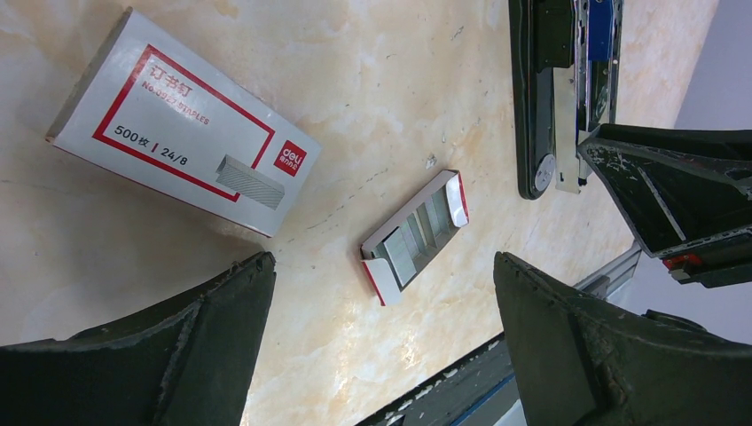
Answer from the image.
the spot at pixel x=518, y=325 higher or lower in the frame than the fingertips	Lower.
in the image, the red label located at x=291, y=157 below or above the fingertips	Above.
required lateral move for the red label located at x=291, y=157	Left.
